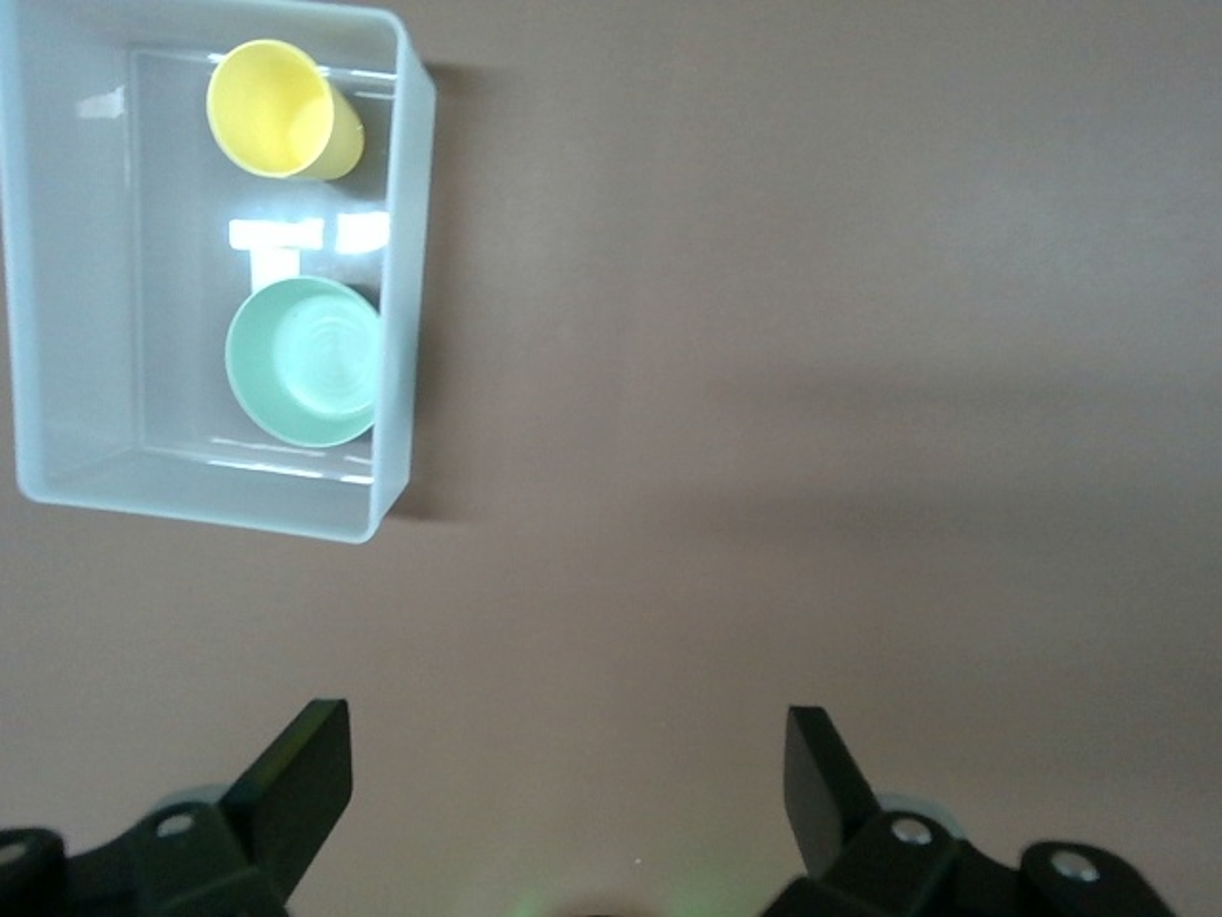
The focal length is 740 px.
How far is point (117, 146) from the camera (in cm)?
52.8
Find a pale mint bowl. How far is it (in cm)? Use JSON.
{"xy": [302, 358], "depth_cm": 56.0}
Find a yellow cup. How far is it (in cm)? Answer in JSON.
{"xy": [273, 107], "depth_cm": 49.4}
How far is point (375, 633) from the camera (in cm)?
61.3
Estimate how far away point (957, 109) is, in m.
0.51
